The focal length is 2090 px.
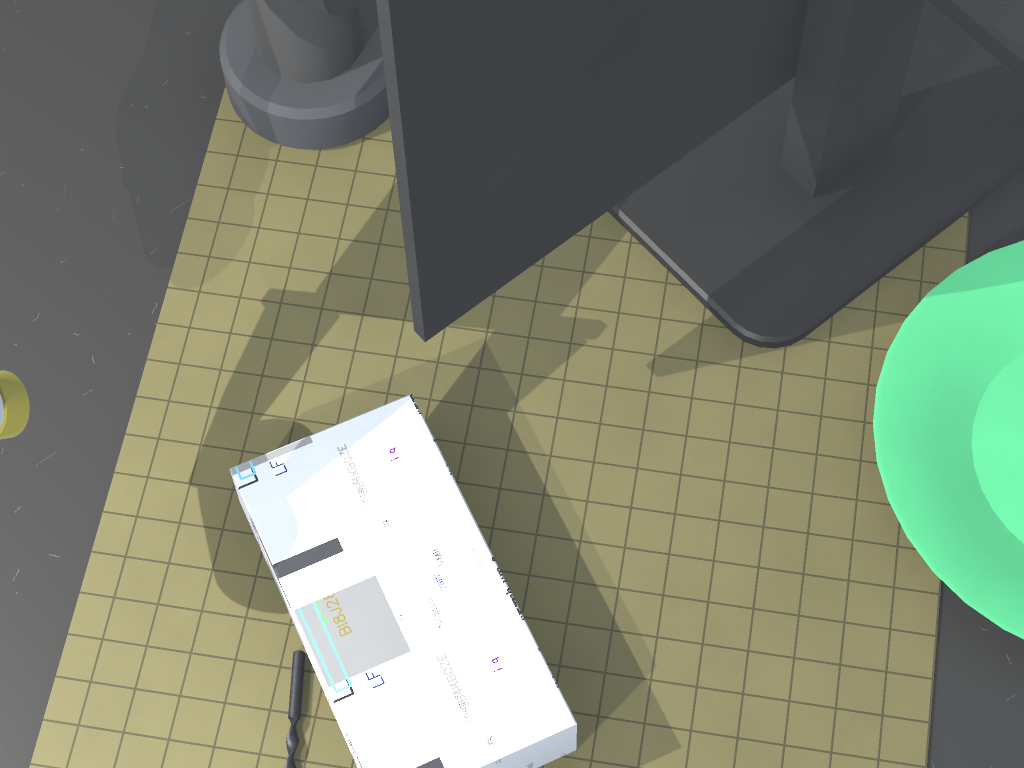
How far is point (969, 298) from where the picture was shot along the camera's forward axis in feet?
3.421

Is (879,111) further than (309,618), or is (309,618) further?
(879,111)

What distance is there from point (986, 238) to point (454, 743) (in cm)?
39.2

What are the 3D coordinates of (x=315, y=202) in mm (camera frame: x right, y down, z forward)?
(-103, -95, 1096)

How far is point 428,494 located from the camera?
0.973m

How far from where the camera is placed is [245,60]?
3.599 feet

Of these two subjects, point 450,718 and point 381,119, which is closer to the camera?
point 450,718

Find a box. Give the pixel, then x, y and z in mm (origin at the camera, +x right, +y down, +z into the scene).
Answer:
(402, 599), at (-50, 98, 948)

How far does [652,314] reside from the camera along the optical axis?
1060 millimetres

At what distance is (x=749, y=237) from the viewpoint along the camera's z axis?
3.508 feet

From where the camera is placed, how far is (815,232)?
1.070 meters

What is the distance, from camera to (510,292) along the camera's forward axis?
1.068m

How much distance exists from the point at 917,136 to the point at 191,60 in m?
0.393

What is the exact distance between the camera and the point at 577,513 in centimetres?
100.8

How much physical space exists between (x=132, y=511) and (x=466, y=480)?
0.162m

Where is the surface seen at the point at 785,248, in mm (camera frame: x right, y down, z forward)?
(139, -69, 1066)

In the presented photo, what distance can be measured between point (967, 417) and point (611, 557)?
0.621 feet

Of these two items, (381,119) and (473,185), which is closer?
(473,185)
